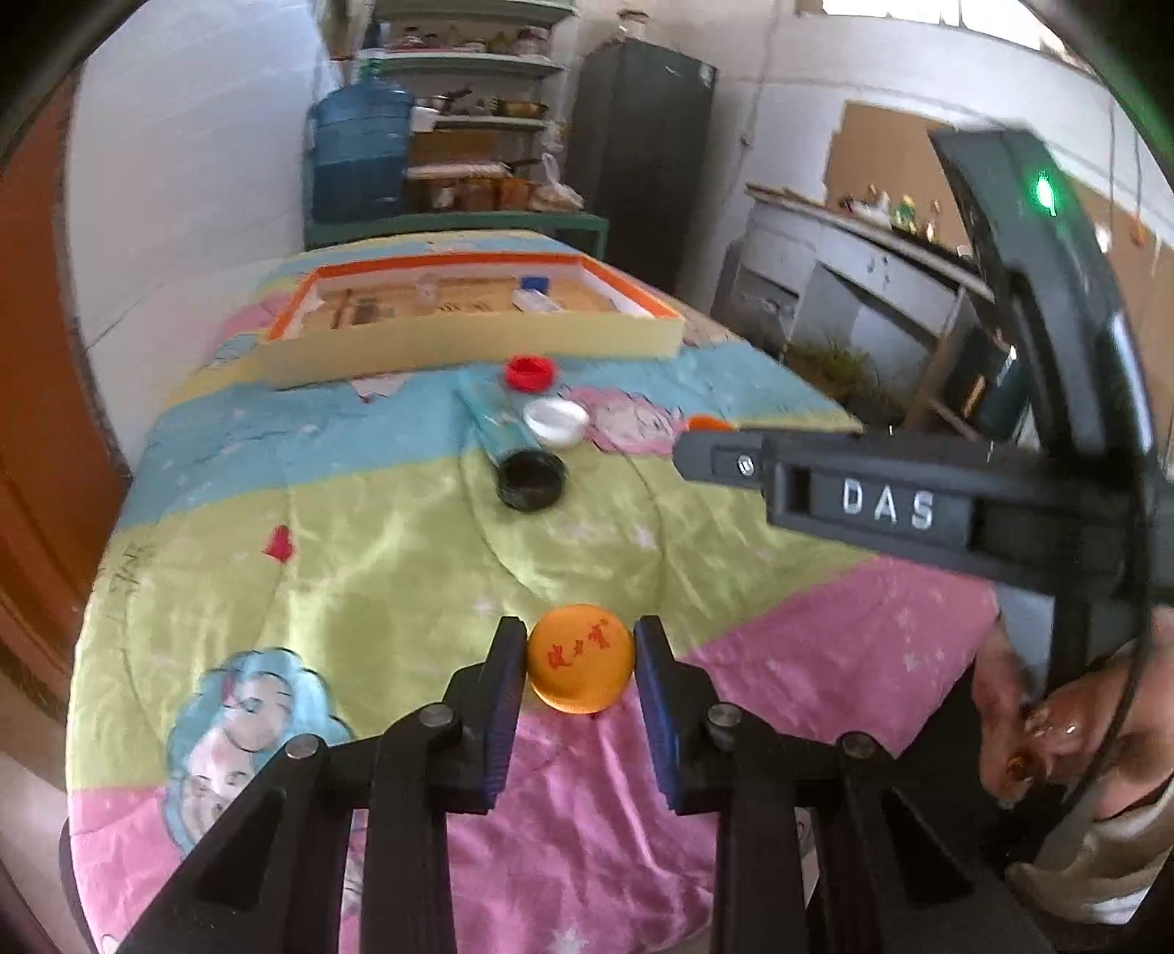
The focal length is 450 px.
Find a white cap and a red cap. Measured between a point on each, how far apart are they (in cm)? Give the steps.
White cap: pixel (555, 420), depth ≈ 22.3 cm
Red cap: pixel (529, 372), depth ≈ 27.1 cm
Offset in the image plane ≈ 4.5 cm
Depth offset = 27.1 - 22.3 = 4.8 cm
Total distance = √(offset in the image plane² + depth offset²) = √(4.5² + 4.8²) = 6.6 cm
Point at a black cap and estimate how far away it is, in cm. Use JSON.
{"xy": [529, 481], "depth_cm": 19.3}
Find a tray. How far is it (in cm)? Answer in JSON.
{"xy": [469, 357], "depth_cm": 27.2}
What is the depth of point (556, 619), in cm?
11.9
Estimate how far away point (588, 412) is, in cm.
24.8
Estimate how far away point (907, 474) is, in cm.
6.5
